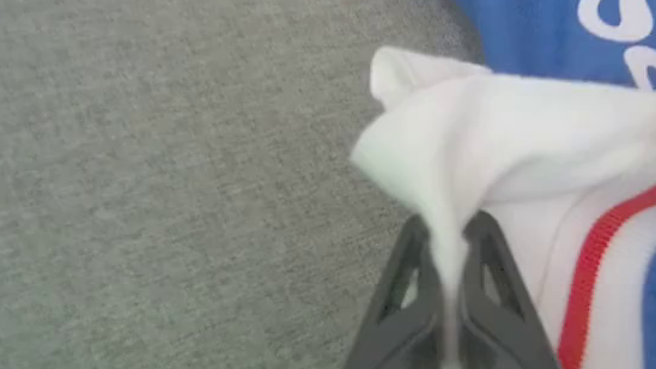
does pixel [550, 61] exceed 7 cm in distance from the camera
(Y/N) Y
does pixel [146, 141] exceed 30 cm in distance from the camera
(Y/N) N
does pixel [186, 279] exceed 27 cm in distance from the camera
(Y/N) N
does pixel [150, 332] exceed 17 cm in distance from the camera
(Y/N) N
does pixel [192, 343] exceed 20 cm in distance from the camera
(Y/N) N
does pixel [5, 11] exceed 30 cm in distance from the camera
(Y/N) N
